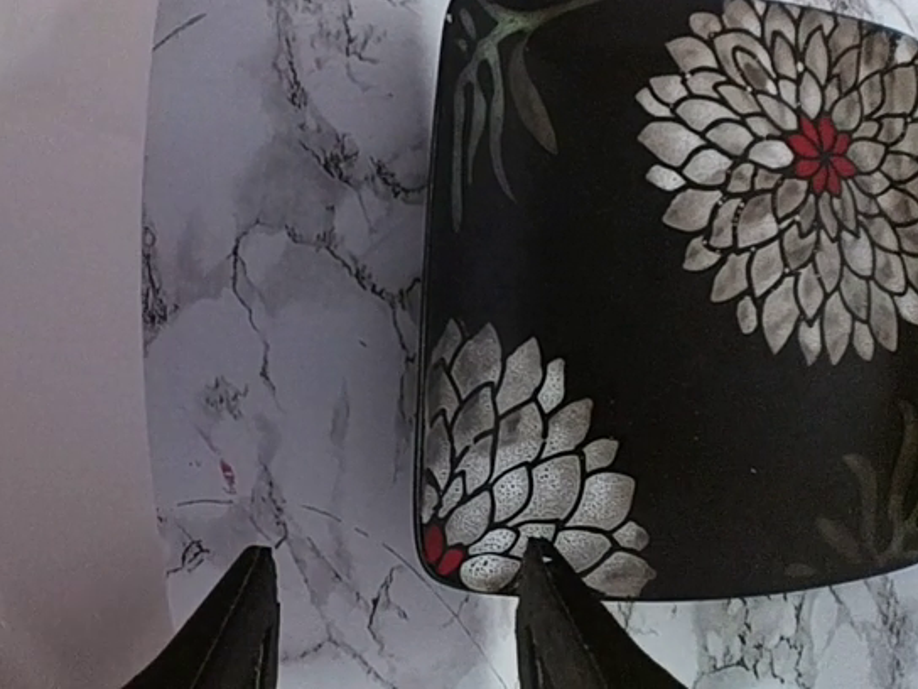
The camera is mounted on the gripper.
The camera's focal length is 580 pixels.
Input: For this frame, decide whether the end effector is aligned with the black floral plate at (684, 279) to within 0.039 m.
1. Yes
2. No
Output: 2
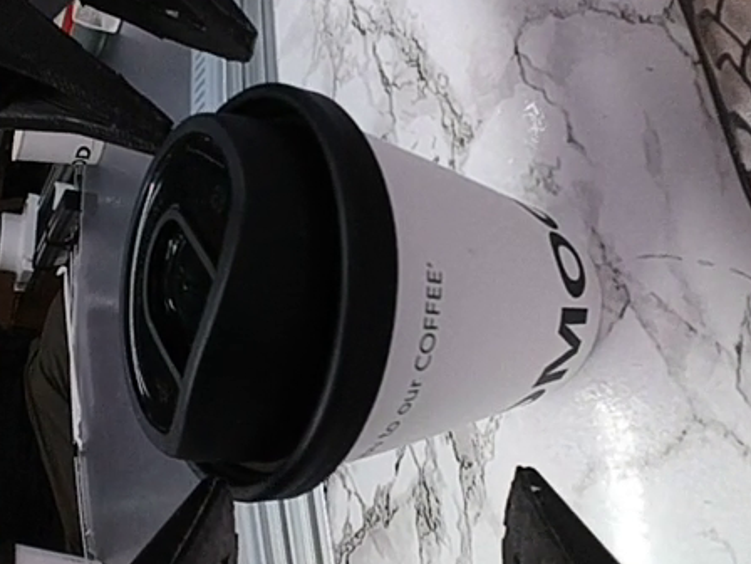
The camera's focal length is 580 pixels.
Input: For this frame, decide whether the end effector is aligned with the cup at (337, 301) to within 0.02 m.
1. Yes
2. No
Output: 2
